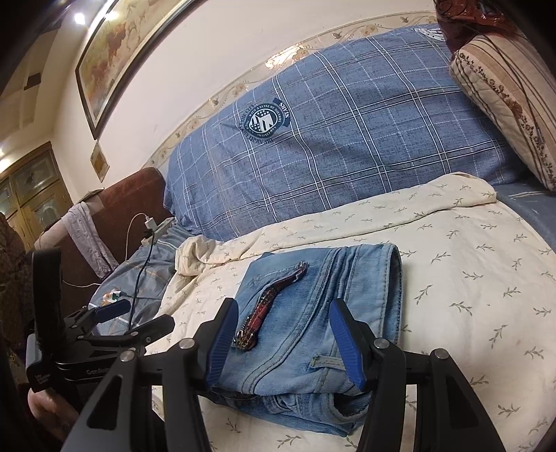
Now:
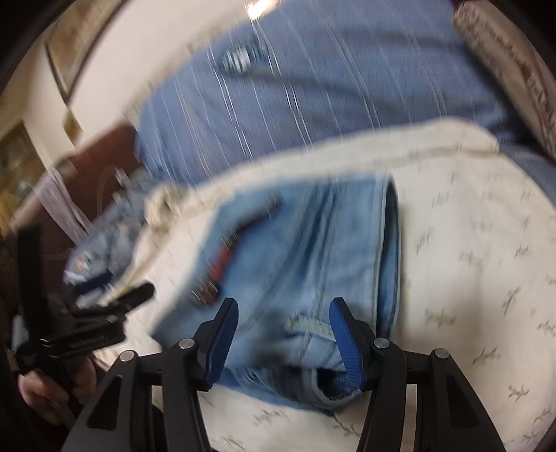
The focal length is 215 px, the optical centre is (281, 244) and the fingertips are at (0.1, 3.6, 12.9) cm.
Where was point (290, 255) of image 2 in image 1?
[313, 309]
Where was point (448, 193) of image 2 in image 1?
[445, 250]
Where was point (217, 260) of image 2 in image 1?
[255, 314]
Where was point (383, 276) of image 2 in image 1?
[387, 326]
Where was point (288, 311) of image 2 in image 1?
[312, 353]
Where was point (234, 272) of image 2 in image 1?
[269, 324]
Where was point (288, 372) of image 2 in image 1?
[311, 398]
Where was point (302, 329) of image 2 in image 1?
[322, 364]
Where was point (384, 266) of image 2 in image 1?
[387, 317]
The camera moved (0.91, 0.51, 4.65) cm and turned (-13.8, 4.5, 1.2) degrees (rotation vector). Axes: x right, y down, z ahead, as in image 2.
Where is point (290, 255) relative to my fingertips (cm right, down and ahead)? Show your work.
Same point in image 1: (313, 309)
Lens distortion: small
Without the rotation = (313, 309) rotated by (13.8, -4.5, -1.2) degrees = (296, 255)
Parallax in x = 296 - 290 = 6 px, too small to triangulate
Estimated depth ≈ 16.4 cm
Right of the camera = (x - centre x) · depth / focal length = (290 - 281) · 16.4 / 215 = 0.7 cm
Down from the camera = (y - centre y) · depth / focal length = (255 - 244) · 16.4 / 215 = 0.8 cm
Offset = (right, down, depth) - fingertips = (0.7, 0.8, 16.4) - (0.1, 3.6, 12.9) = (0.6, -2.8, 3.5) cm
Would closing now pinch that exact spot? no
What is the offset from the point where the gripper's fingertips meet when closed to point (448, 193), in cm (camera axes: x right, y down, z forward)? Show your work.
Same point in image 1: (445, 250)
Lens distortion: too large to triangulate
Estimated depth ≈ 17.1 cm
Right of the camera ≈ 17.5 cm
Down from the camera ≈ -5.3 cm
Offset = (right, down, depth) - fingertips = (17.5, -5.3, 17.1) - (0.1, 3.6, 12.9) = (17.4, -8.9, 4.2) cm
Would closing now pinch that exact spot? no
